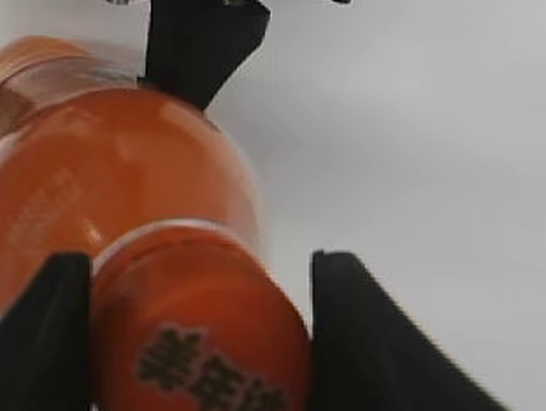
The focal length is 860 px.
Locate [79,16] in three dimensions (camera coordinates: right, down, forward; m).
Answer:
(-0.077, -0.075, 0.336)

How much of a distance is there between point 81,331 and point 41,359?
0.017 m

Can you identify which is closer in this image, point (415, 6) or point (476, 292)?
point (415, 6)

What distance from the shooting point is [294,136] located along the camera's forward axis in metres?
0.388

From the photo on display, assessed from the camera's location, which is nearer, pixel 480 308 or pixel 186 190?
pixel 186 190

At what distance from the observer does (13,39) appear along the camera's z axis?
1.076 feet

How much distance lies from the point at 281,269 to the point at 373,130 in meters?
0.077

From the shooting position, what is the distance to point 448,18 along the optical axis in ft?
1.320

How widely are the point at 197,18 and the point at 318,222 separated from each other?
0.176 metres

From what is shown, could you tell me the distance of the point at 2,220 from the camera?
0.521 feet

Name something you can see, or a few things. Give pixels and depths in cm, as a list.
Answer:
- cap [204,374]: 11.2 cm

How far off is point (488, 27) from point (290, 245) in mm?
139

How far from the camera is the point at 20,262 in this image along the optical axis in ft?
0.505

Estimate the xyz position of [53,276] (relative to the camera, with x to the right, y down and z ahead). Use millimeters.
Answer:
(-28, 9, 108)

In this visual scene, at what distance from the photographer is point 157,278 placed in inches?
4.44

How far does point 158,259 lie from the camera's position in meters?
0.116

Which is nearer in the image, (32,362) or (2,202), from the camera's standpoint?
(32,362)

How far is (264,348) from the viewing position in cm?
11.4
